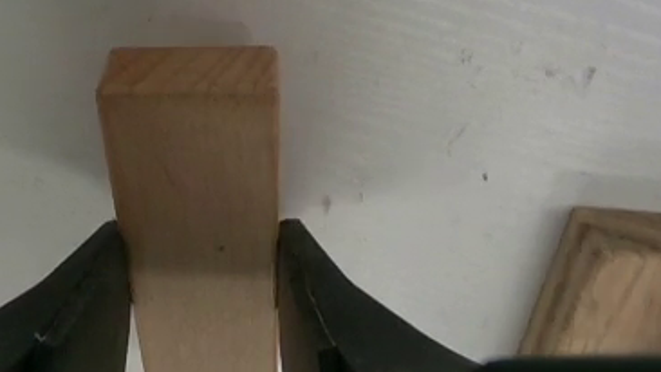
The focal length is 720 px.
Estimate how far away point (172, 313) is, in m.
0.150
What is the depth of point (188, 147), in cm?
12.5
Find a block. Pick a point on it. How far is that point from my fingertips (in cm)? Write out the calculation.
Where the fingertips would meet: pixel (205, 235), depth ≈ 14.9 cm
Block: pixel (188, 114), depth ≈ 12.0 cm
Ahead = object depth - fingertip depth = 12.0 - 14.9 = -2.9 cm
Right of the fingertips ≈ -0.2 cm
Down from the fingertips ≈ -2.4 cm
Straight-line distance = √(ahead² + right² + down²) = √((-2.9)² + (-0.2)² + (-2.4)²) = 3.8 cm
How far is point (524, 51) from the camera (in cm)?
13.1
